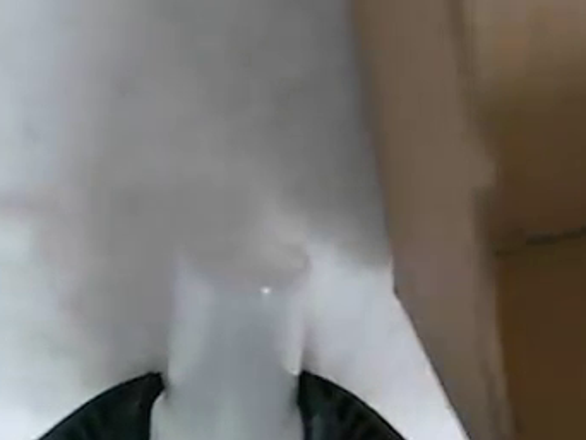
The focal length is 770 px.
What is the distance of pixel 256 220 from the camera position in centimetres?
12.1

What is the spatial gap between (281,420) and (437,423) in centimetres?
3.7

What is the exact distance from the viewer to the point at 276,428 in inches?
4.53

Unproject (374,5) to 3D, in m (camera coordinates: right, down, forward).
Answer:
(0.010, -0.027, 0.103)

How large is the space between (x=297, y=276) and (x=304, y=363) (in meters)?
0.022

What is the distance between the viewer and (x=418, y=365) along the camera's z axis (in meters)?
0.135

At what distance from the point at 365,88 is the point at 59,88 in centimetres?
4.4

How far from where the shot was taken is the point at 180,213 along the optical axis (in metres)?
0.119

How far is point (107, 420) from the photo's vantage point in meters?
0.112

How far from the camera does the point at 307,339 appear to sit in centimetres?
13.0

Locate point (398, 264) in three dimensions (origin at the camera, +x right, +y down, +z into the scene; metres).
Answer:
(0.017, 0.007, 0.123)

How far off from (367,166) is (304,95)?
0.015 metres

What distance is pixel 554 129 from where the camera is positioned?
0.128 meters

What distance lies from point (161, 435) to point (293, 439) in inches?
0.81

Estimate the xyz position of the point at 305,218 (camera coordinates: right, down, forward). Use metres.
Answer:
(0.002, 0.000, 0.122)

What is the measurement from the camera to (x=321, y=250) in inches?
4.90

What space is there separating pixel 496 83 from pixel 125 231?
61 millimetres

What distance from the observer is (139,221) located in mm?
118
